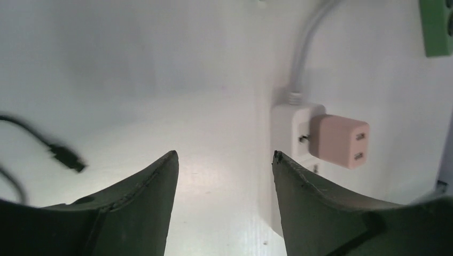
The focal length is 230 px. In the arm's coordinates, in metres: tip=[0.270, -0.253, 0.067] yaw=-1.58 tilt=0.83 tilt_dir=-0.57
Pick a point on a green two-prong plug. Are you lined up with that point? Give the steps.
Green two-prong plug: at (440, 49)
Spot straight below the gripper: (191, 137)
Offset right in the image ≈ 0.413 m
Offset up in the image ≈ 0.096 m
Image right, in the arm's axes = (cos(yaw), sin(yaw)) = (cos(-1.58), sin(-1.58)) = (-0.009, -1.000)
Image up, in the arm's axes = (-sin(yaw), cos(yaw)) = (1.000, -0.009)
Move = offset right × image right + offset up × image up = 0.413 × (-0.009, -1.000) + 0.096 × (1.000, -0.009) = (0.092, -0.414) m
Goal = tip + move = (0.270, -0.253) + (0.092, -0.414) = (0.362, -0.667) m
Length of the move = √(0.092² + (-0.414)²) = 0.424 m
Lined up (within 0.02 m)? 0.424 ≥ 0.02, so no
